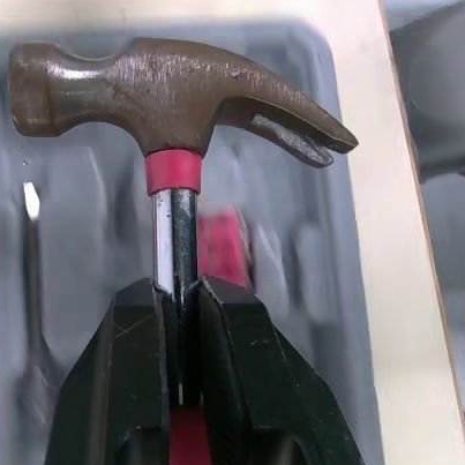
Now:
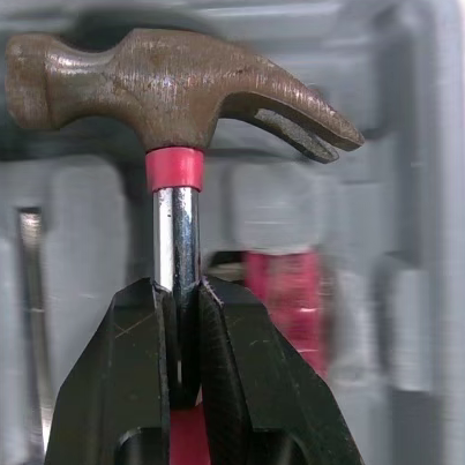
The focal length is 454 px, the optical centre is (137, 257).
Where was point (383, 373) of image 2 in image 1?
[298, 309]
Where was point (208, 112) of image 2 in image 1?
moved
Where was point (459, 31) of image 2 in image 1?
[328, 65]
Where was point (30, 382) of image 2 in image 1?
[27, 313]
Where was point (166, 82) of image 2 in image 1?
moved
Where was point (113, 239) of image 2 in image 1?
[90, 207]
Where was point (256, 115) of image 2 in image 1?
on the gripper
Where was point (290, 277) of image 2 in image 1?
[220, 233]
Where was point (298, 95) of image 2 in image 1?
moved
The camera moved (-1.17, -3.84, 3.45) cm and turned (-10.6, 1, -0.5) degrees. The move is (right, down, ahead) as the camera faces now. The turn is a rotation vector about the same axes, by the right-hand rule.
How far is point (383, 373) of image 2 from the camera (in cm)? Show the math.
Same point in image 1: (298, 309)
Lens distortion: small
With the camera's turn undone = (298, 309) rotated by (10.6, -1, 0.5) degrees = (288, 226)
Disparity in y = 226 − 373 = -147 px
Pixels from centre = 226 − 257 = -31 px
Depth = (focal length × move down − pixels from centre × move ahead) ÷ disparity = (454 × (-3.84) − (-31) × 3.45) ÷ (-147) = (-1743.36 − (-106.95)) ÷ (-147) = -1636.41 ÷ (-147) = 11.1 cm
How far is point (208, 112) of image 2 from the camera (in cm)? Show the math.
Same point in image 1: it moved, so can't triangulate
Depth by eye ≈ 9.2 cm
